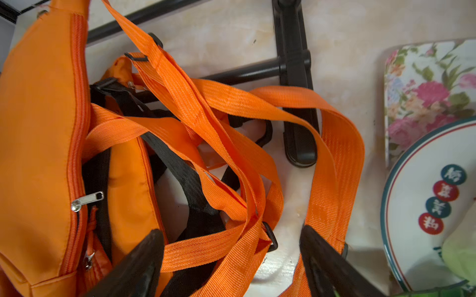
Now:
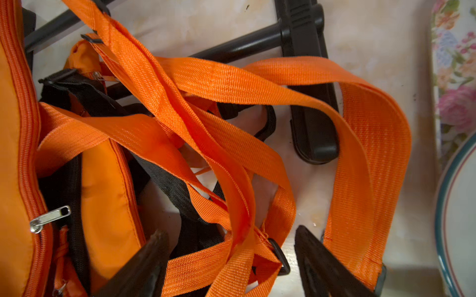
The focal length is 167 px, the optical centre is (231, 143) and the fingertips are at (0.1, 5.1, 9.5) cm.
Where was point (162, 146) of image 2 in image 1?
[185, 144]
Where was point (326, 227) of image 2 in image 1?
[306, 217]
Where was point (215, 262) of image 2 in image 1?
[222, 244]
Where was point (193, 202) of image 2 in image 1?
[204, 191]
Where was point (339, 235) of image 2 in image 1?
[314, 219]
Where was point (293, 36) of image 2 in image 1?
[288, 70]
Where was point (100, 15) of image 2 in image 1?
[154, 47]
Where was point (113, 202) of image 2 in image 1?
[135, 189]
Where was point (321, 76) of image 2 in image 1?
[306, 103]
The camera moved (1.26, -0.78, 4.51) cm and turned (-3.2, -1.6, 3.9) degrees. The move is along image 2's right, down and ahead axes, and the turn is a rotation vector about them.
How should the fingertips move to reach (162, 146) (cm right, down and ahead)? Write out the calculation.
In image 1: (185, 144)
Lens distortion: small
Corrected for the turn = (185, 144) rotated by (3.2, 1.6, -3.9) degrees = (190, 138)
Shift in x = 190 - 162 = 28 px
Pixels from centre = 190 - 231 = -41 px
Depth = (focal length × move right - pixels from centre × move ahead) / shift = (167 × 1.26 - (-41) × 4.51) / 28 = (210.42 - (-184.91)) / 28 = 395.33 / 28 = 14.1 cm
Right of the camera = (x - centre x) × depth / focal length = (162 - 231) × 14.1 / 167 = -5.8 cm
Down from the camera = (y - centre y) × depth / focal length = (146 - 143) × 14.1 / 167 = 0.3 cm
From the fingertips = (right, down, depth) - fingertips = (-5.8, 0.3, 14.1) - (0.1, 5.1, 9.5) = (-5.9, -4.8, 4.6) cm
Would closing now pinch that exact spot? no
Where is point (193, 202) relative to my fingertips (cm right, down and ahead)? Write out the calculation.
In image 1: (204, 191)
Lens distortion: small
Corrected for the turn = (204, 191) rotated by (3.2, 1.6, -3.9) degrees = (212, 182)
Shift in y = 182 - 202 = -20 px
Pixels from centre = 182 - 143 = 39 px
Depth = (focal length × move down - pixels from centre × move ahead) / shift = (167 × (-0.78) - 39 × 4.51) / (-20) = (-130.26 - 175.89) / (-20) = -306.15 / (-20) = 15.3 cm
Right of the camera ≈ -3.5 cm
Down from the camera ≈ 5.1 cm
From the fingertips = (right, down, depth) - fingertips = (-3.5, 5.1, 15.3) - (0.1, 5.1, 9.5) = (-3.6, 0.0, 5.8) cm
Would closing now pinch that exact spot? no
